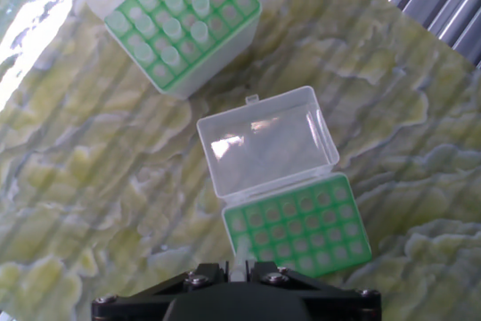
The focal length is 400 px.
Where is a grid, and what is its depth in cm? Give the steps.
Location: (301, 226)
Opposite edges: (250, 250), (359, 215)
Size in pixels = √((359 - 250)² + (250 - 215)²) = 114 px
Actual size ≈ 10.7 cm
Depth = focal length × actual size / size in pixels = 400 × 10.7 / 114 = 37.5 cm
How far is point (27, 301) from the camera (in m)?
0.512
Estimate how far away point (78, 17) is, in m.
0.498
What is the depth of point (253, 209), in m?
0.378
